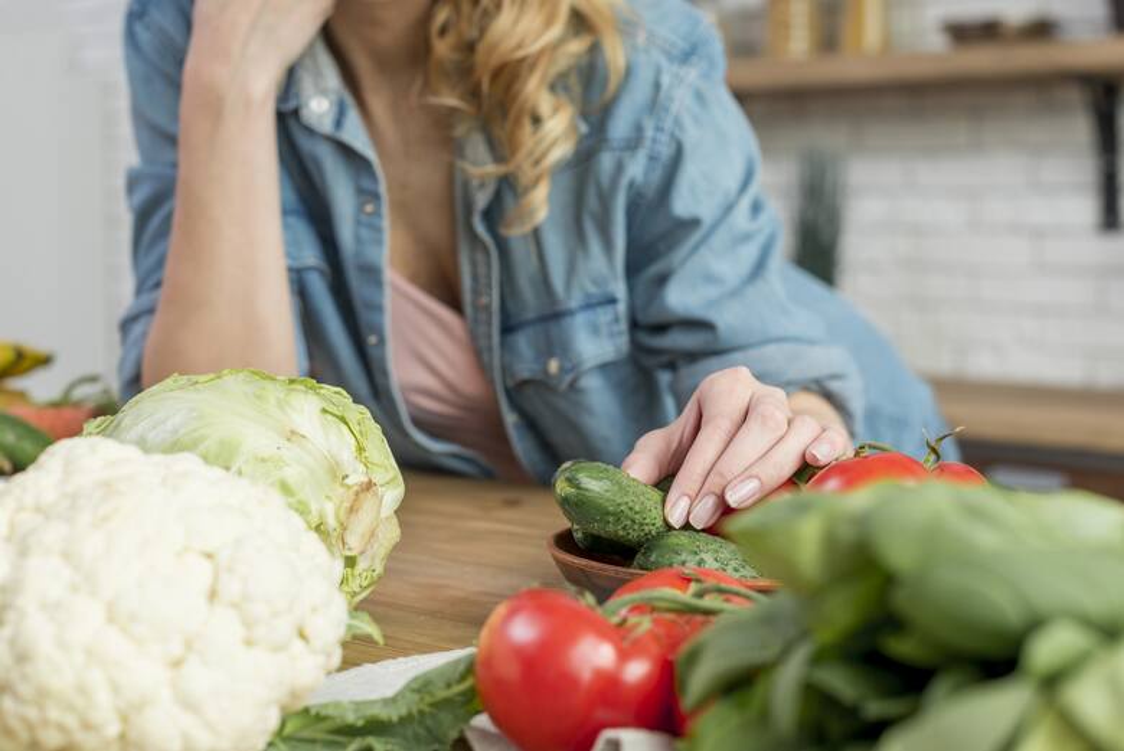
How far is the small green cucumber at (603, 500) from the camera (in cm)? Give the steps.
Edge pixels: (553, 485), (667, 524)
True span: about 7.9 cm
Span in pixels = sqrt((667 - 553)^2 + (524 - 485)^2) = 120 px
Focal length: about 1330 px
Distance from the camera = focal length * true span / span in pixels = 1330 * 7.9 / 120 = 87.6 cm
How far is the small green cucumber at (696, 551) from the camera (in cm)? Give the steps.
Edge pixels: (633, 561), (758, 572)
True span: about 7.8 cm
Span in pixels = sqrt((758 - 633)^2 + (572 - 561)^2) = 125 px
Distance from the camera = focal length * true span / span in pixels = 1330 * 7.8 / 125 = 83.0 cm
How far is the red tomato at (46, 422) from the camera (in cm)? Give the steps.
Edge pixels: (4, 411), (93, 412)
True span: about 9.5 cm
Span in pixels = sqrt((93 - 4)^2 + (412 - 411)^2) = 89 px
Distance from the camera = focal length * true span / span in pixels = 1330 * 9.5 / 89 = 142.0 cm
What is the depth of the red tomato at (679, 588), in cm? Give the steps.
Edge pixels: (611, 594), (754, 599)
True span: about 7.2 cm
Span in pixels = sqrt((754 - 611)^2 + (599 - 594)^2) = 143 px
Distance from the camera = focal length * true span / span in pixels = 1330 * 7.2 / 143 = 67.0 cm
